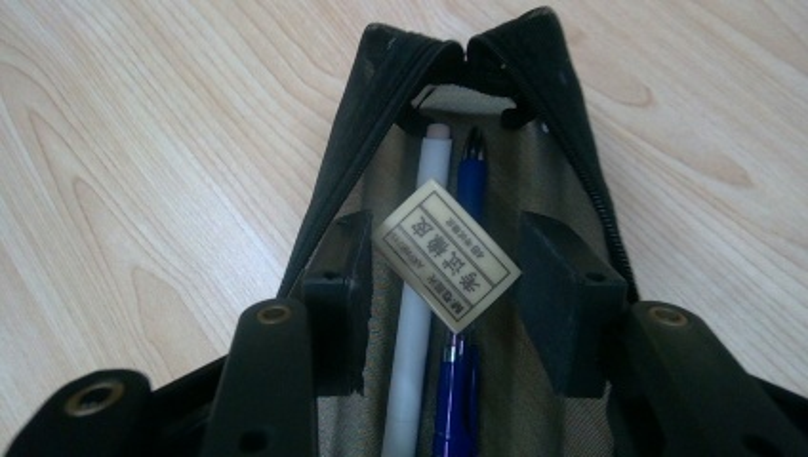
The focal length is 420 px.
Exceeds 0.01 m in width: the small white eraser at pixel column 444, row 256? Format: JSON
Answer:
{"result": true}
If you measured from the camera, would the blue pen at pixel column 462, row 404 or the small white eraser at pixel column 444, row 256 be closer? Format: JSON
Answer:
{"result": "small white eraser"}
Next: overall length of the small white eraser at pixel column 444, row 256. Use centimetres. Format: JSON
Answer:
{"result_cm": 3.5}
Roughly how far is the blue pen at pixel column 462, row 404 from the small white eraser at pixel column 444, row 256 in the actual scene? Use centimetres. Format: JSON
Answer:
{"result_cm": 7.7}
